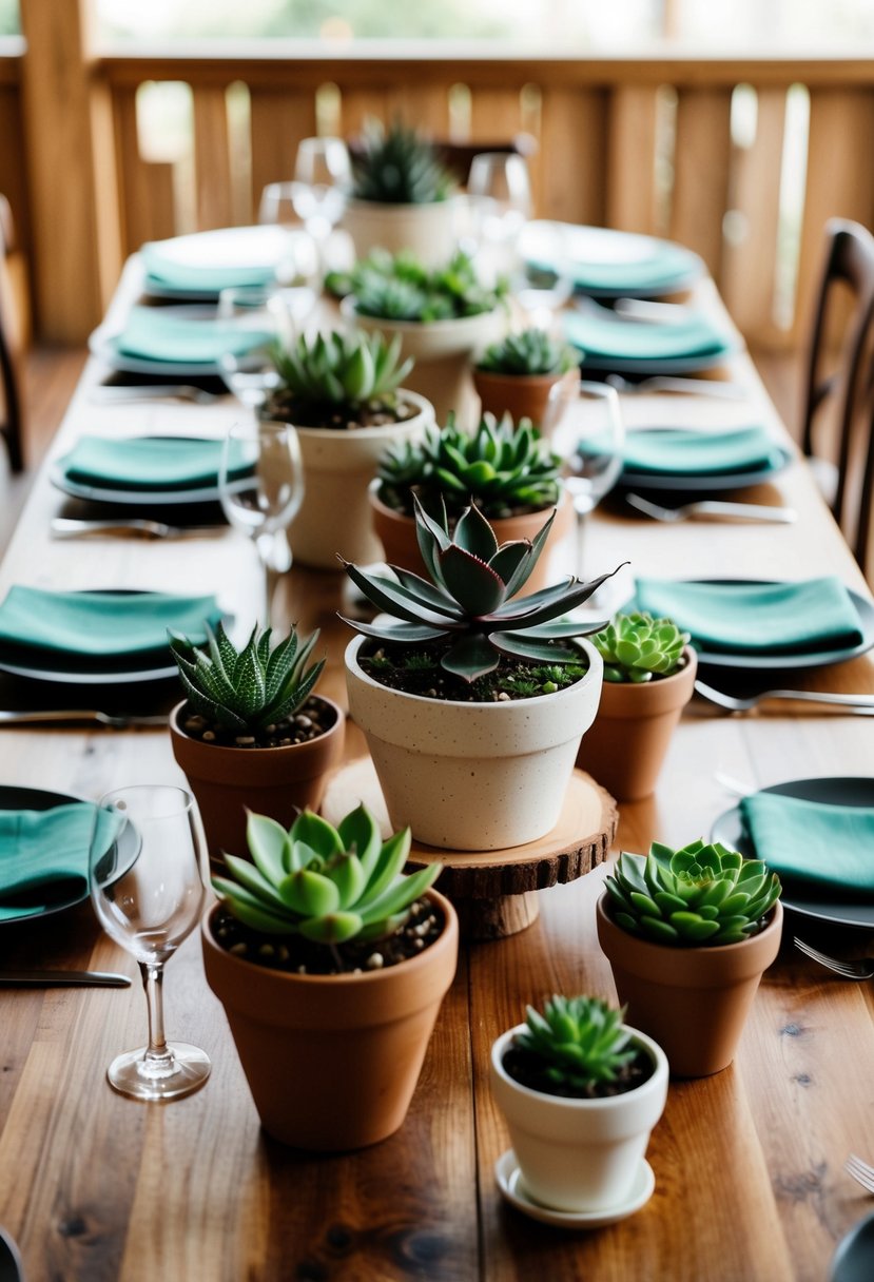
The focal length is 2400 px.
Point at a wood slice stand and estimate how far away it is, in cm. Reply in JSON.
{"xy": [497, 872], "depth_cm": 155.5}
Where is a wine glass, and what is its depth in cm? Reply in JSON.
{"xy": [150, 918], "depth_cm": 142.4}
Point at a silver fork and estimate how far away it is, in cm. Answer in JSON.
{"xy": [713, 510], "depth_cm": 239.5}
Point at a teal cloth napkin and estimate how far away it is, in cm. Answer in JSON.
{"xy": [757, 616], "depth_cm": 207.3}
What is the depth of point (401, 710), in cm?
154.5
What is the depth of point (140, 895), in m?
1.416
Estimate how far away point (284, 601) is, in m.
2.145
